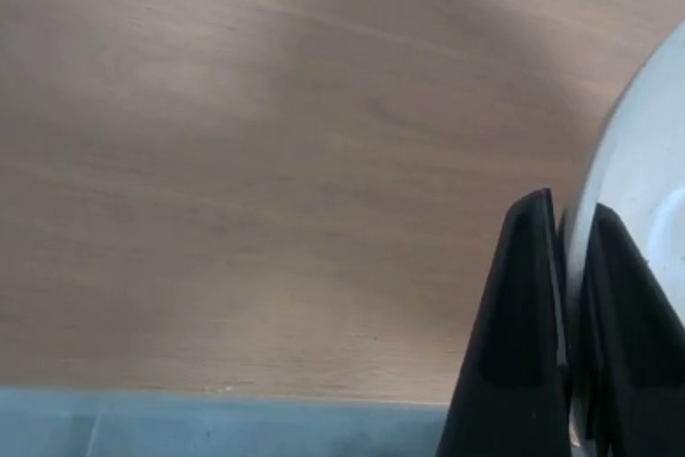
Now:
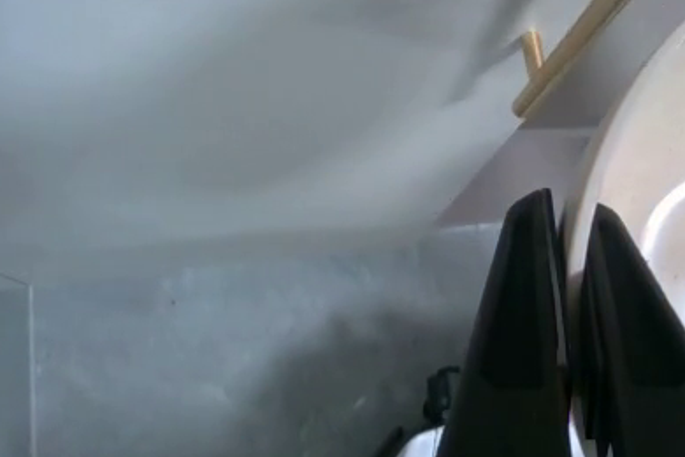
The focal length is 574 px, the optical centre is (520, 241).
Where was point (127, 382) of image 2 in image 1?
out of view
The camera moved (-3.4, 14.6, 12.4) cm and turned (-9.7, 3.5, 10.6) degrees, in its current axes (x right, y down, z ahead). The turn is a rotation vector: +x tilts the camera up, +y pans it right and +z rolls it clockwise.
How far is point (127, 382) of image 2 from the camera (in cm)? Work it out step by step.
Match in image 1: out of view, so can't triangulate
Depth by eye ≈ 66.1 cm
